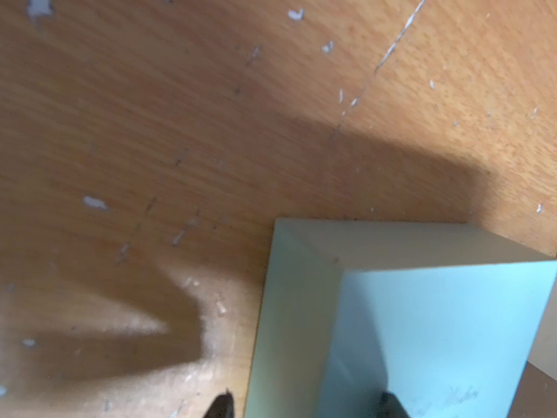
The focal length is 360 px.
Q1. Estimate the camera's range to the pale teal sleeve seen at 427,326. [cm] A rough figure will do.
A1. 9 cm

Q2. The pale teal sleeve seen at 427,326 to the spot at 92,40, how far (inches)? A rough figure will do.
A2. 4 in

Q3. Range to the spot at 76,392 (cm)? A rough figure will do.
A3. 10 cm

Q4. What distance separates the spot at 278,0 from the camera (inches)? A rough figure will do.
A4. 4 in

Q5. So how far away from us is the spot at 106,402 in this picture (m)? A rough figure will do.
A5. 0.10 m

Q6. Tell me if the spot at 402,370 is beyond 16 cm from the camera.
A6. no

